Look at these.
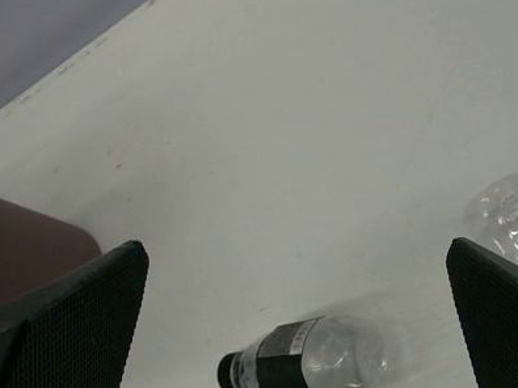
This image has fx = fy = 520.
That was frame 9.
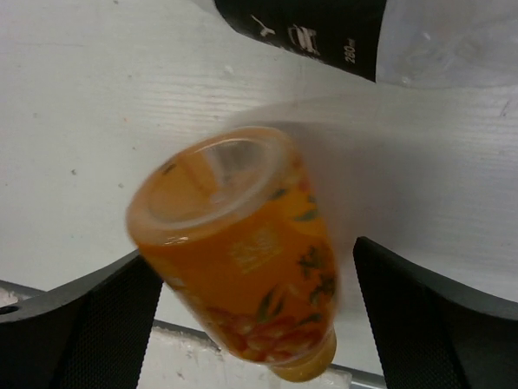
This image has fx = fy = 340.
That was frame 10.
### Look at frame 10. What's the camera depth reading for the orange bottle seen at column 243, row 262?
Approximately 9.3 cm.

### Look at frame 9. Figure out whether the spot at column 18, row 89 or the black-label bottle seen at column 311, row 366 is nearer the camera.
It's the black-label bottle seen at column 311, row 366.

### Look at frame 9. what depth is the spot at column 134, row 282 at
14.4 cm.

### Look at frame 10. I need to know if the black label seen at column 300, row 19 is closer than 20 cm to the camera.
Yes.

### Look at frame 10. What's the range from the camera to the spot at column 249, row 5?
The camera is 7.6 cm from the spot at column 249, row 5.

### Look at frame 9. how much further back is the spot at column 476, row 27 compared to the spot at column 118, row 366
26.8 cm, approximately.

